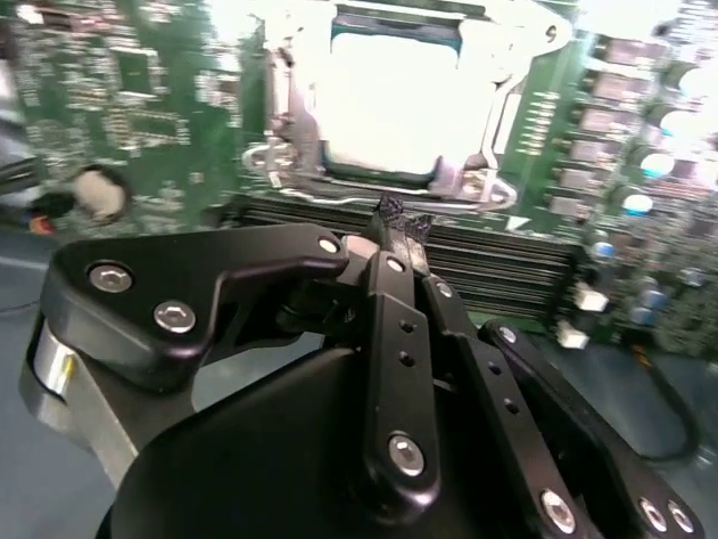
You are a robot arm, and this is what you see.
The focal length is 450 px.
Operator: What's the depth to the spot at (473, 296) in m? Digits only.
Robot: 0.194
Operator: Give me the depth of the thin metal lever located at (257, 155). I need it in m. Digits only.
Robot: 0.172
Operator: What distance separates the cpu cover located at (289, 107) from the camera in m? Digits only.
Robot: 0.154
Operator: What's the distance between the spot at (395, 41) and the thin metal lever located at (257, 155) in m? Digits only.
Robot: 0.066
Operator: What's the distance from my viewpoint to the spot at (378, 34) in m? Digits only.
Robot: 0.138
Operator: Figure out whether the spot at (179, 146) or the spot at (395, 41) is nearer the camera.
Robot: spot at (395, 41)
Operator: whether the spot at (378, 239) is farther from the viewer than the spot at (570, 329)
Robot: Nope.
